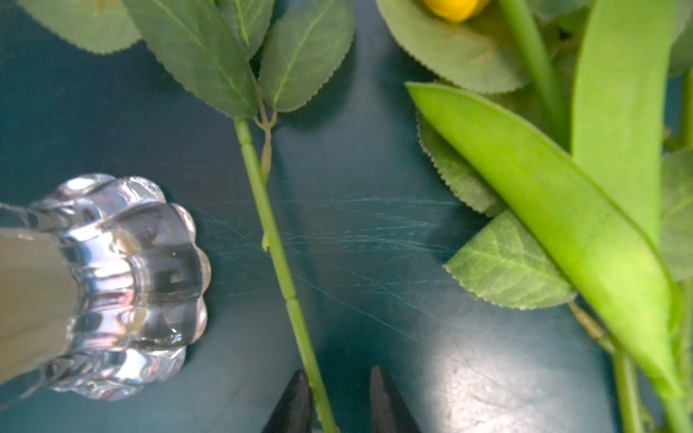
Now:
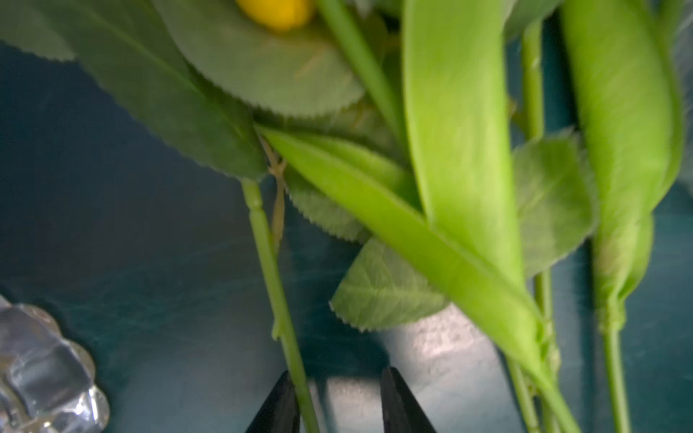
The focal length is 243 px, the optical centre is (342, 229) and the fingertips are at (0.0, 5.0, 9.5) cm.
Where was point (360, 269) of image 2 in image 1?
[491, 235]
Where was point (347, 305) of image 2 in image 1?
[468, 268]
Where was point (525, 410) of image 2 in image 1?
out of view
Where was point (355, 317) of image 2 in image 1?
[474, 282]
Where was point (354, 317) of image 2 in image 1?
[474, 281]
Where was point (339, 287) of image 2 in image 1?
[460, 250]
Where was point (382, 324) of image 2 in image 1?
[499, 297]
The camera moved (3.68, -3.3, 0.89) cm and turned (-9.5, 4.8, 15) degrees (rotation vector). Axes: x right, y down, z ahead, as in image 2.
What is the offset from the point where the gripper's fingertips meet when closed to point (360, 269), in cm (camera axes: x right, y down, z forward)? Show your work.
Match in image 1: (491, 235)
Lens distortion: small
Corrected for the turn = (491, 235) rotated by (9.5, -4.8, -15) degrees = (459, 160)
Shift in y = 160 - 269 = -109 px
Pixels from centre = 160 - 229 = -69 px
Depth = (focal length * move down - pixels from centre * move ahead) / shift = (243 * (-3.3) - (-69) * 0.89) / (-109) = (-801.9 - (-61.41)) / (-109) = -740.49 / (-109) = 6.8 cm
Right of the camera = (x - centre x) * depth / focal length = (360 - 342) * 6.8 / 243 = 0.5 cm
Down from the camera = (y - centre y) * depth / focal length = (269 - 229) * 6.8 / 243 = 1.1 cm
Offset = (right, down, depth) - fingertips = (0.5, 1.1, 6.8) - (0.0, 5.0, 9.5) = (0.5, -3.9, -2.7) cm
Is that point where the fingertips would close? no
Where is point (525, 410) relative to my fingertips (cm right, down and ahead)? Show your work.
Match in image 1: out of view, so can't triangulate
Depth by eye ~ 9.3 cm
Right of the camera ~ 7.1 cm
Down from the camera ~ 6.5 cm
Offset = (right, down, depth) - fingertips = (7.1, 6.5, 9.3) - (0.0, 5.0, 9.5) = (7.1, 1.5, -0.2) cm
Is that point where the fingertips would close? no
